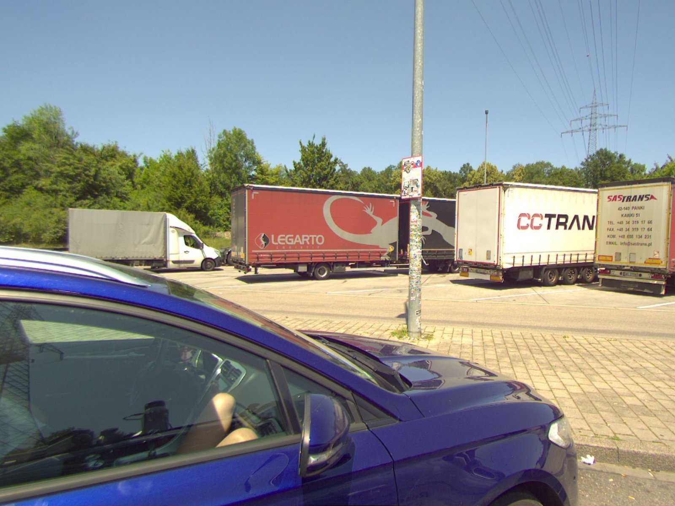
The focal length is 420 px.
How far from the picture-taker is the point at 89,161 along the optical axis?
39.5m

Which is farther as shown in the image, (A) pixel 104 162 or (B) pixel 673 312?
(A) pixel 104 162

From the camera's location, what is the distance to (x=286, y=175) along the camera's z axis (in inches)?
1851

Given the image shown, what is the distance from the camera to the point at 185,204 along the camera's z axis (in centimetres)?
3831

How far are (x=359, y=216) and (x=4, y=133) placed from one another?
44358mm

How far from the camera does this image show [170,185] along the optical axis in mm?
37495

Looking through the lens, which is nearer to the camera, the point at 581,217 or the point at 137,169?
the point at 581,217

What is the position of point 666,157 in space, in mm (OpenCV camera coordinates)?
(31693, -8876, 38290)

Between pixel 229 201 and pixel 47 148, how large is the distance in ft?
114

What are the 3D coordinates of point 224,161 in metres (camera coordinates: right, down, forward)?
(-10.89, -8.50, 40.87)

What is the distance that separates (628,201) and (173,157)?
43035mm

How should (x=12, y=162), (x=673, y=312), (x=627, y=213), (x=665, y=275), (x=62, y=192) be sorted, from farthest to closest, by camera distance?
(x=12, y=162)
(x=62, y=192)
(x=665, y=275)
(x=627, y=213)
(x=673, y=312)

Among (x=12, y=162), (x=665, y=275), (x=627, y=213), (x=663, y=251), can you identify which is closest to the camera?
(x=663, y=251)

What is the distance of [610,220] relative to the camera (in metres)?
15.3

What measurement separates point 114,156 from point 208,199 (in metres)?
15.0

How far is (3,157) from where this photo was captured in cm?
4235

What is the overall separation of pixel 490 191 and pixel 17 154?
48.3 metres

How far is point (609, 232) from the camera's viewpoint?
1530 centimetres

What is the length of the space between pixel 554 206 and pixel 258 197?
12.4m

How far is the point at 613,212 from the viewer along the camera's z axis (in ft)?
49.7

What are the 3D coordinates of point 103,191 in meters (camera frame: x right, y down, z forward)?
(-21.04, -5.31, 38.78)

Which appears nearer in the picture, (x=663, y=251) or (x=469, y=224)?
(x=663, y=251)

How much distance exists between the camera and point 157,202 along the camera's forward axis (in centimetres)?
3869
